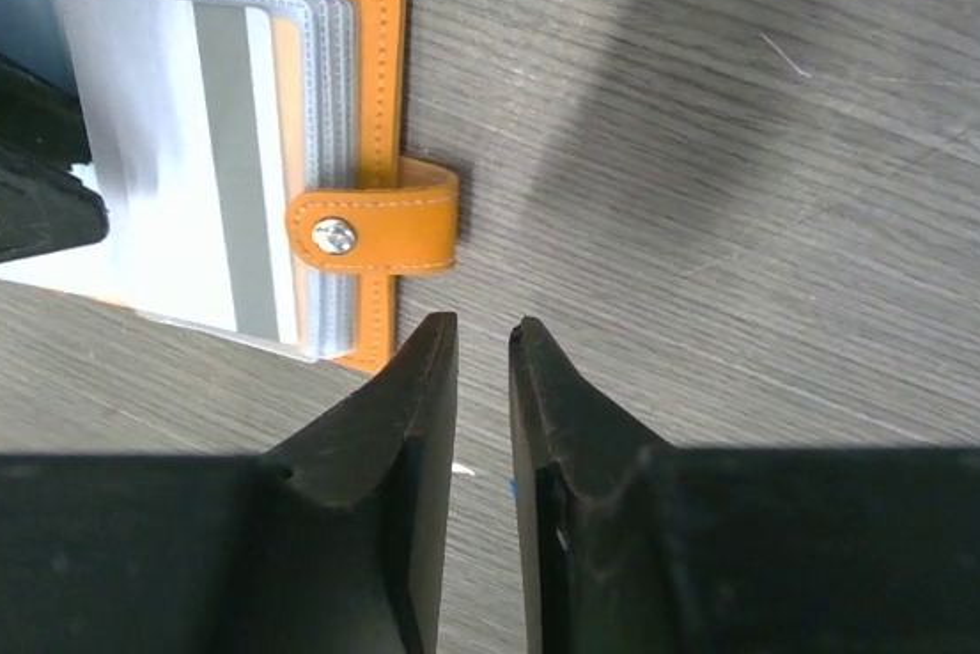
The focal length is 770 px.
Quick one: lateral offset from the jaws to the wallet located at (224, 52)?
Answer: Centering the tool tip on the wallet located at (224, 52) calls for a sideways translation of 0.06 m to the left.
